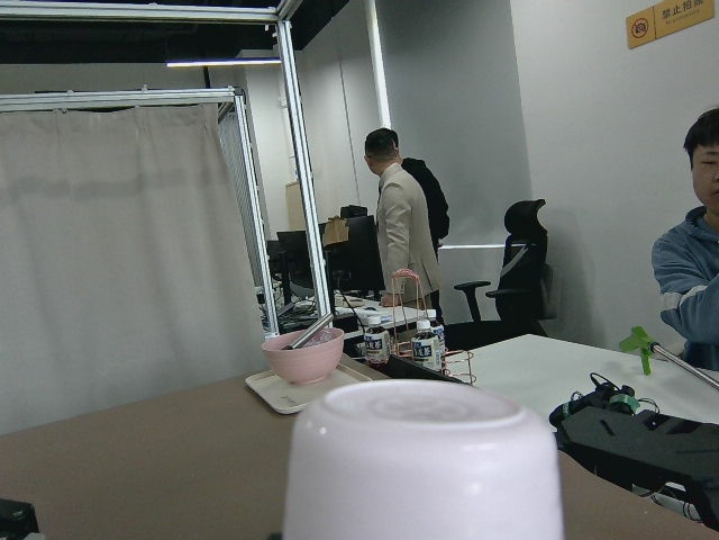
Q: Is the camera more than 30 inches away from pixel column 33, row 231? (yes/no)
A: Yes
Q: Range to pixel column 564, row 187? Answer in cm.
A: About 294.6 centimetres
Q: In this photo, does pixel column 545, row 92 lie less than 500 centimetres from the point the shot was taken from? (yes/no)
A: Yes
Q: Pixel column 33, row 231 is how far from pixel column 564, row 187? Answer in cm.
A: About 257.4 centimetres
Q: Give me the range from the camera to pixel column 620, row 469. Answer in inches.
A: About 26.1 inches
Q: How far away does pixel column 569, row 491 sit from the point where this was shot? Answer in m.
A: About 0.629 metres
